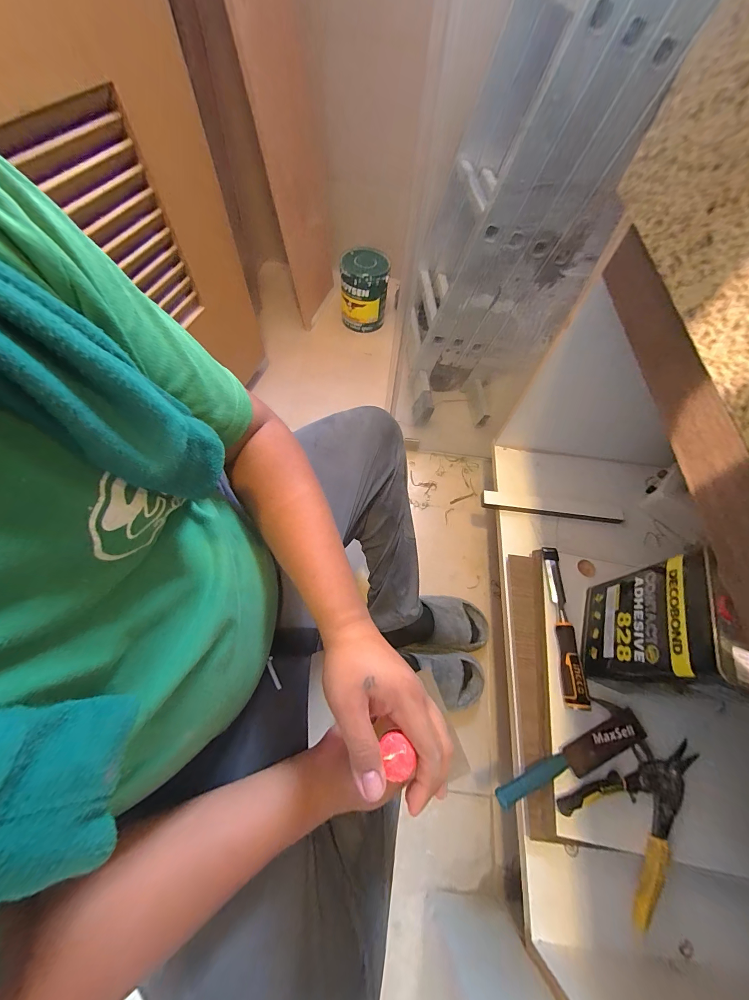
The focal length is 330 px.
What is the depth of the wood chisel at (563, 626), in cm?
59.1
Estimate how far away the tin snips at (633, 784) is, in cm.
48.7
